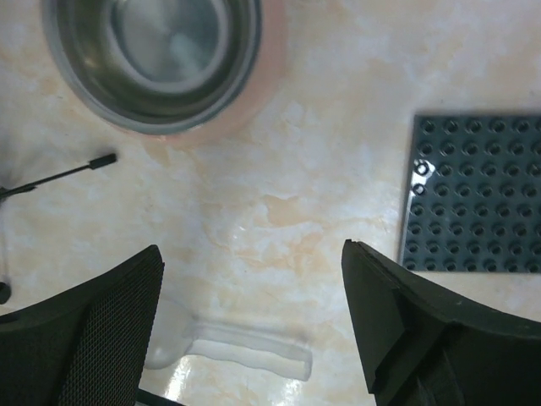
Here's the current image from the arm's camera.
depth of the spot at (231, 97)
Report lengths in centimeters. 22.7 centimeters
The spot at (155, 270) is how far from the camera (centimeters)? 13.2 centimeters
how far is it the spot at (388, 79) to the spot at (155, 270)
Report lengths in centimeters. 21.9 centimeters
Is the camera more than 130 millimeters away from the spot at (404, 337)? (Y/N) N
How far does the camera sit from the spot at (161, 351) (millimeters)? 358 millimeters
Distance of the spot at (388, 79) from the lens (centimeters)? 26.8 centimeters
